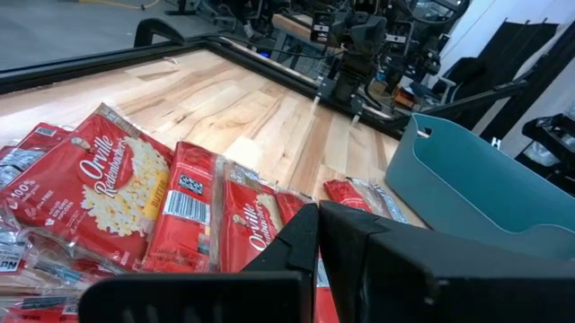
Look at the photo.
The left/right displacement of the red wrapper at (240,188) relative to the tool tip is 7 centimetres to the left.
The along-axis distance from the fingertips to the red wrapper at (240,188) works out to 20 centimetres.
Along the gripper's pointing direction, the red popcorn bag at (84,197) lies ahead of the fingertips by 9 centimetres.
Seen from the wrist camera, the red popcorn bag at (84,197) is offset from the fingertips by 16 centimetres to the left.
